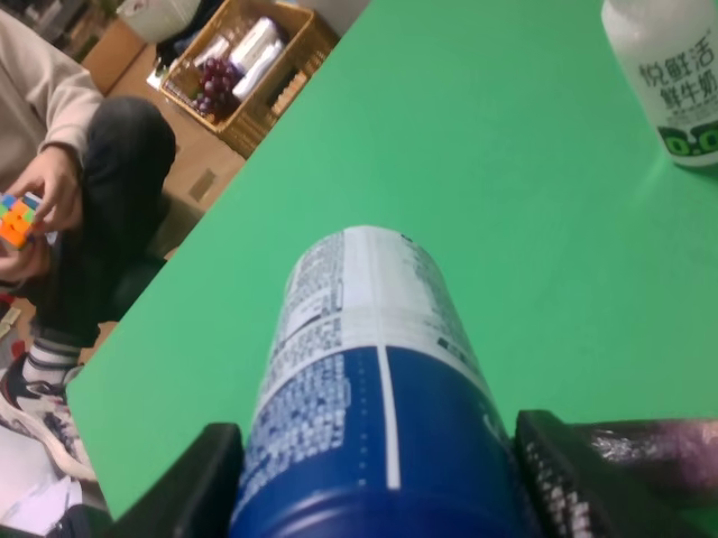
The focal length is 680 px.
Who's farther from the camera here, the point at x=255, y=225 or the point at x=698, y=286? the point at x=255, y=225
Which object, the point at x=540, y=331 or the point at x=16, y=392, has more distance to the camera? the point at x=16, y=392
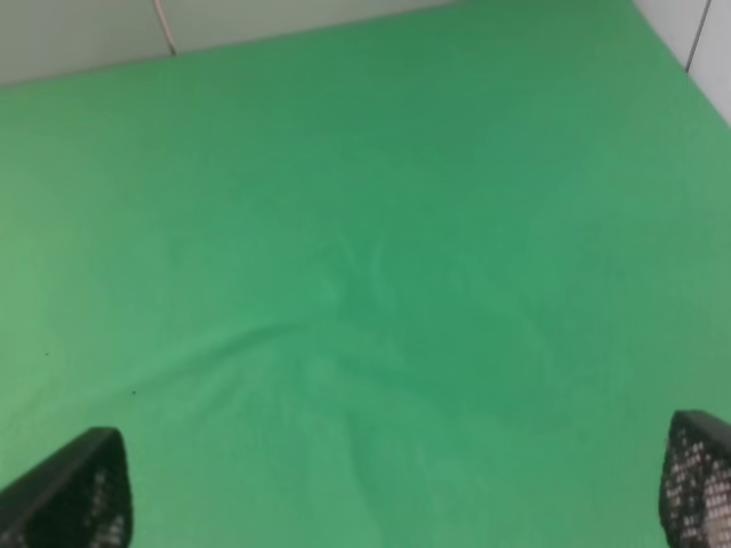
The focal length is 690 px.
Who's farther from the camera here, the point at x=175, y=258 or the point at x=95, y=401? the point at x=175, y=258
Which object, the point at x=664, y=242 or the point at x=54, y=198, has more distance to the camera? the point at x=54, y=198
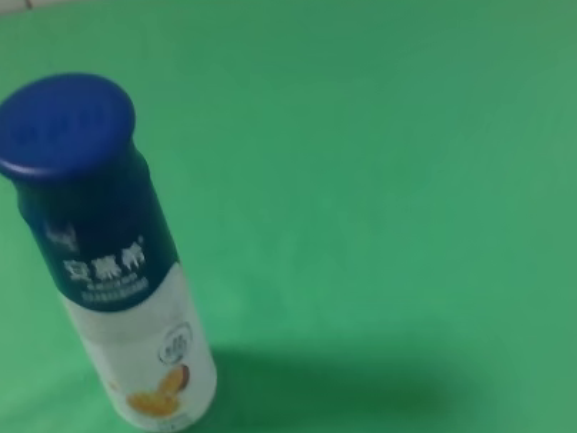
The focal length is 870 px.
Who's farther from the camera here, the point at x=210, y=13 or the point at x=372, y=150? the point at x=210, y=13
Which object, the point at x=170, y=49 or the point at x=230, y=413, has more distance to the camera? the point at x=170, y=49
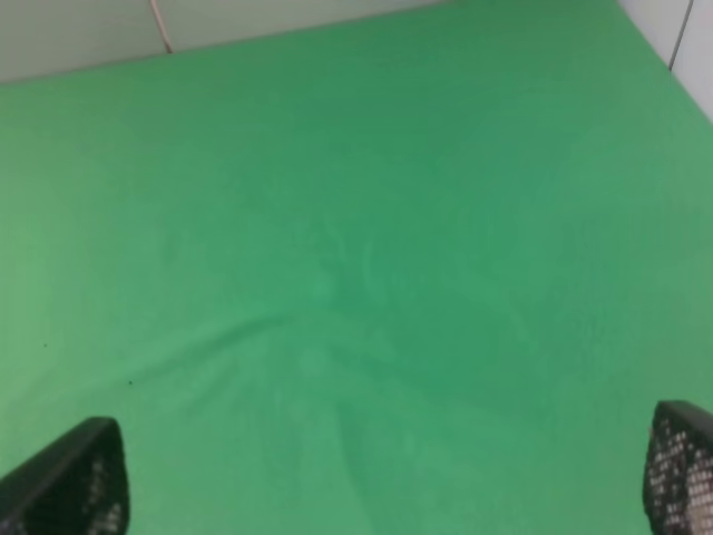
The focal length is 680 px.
Who's farther from the camera here, the point at x=611, y=132 or the point at x=611, y=366? the point at x=611, y=132
Which object, the point at x=541, y=193 or the point at x=552, y=512, has more distance to the camera? the point at x=541, y=193
